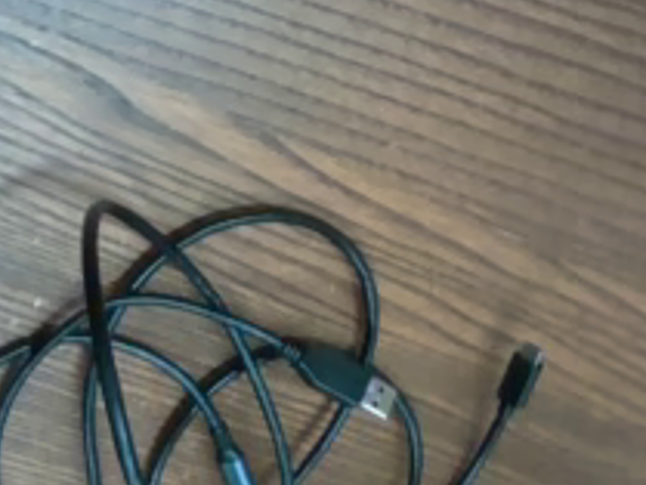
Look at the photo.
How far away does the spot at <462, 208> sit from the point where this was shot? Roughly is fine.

about 40 cm

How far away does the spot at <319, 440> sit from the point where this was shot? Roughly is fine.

about 40 cm

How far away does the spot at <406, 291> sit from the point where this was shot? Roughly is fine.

about 40 cm

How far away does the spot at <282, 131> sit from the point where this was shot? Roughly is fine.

about 36 cm

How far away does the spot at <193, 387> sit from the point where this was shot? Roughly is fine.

about 37 cm

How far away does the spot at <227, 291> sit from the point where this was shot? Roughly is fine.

about 37 cm

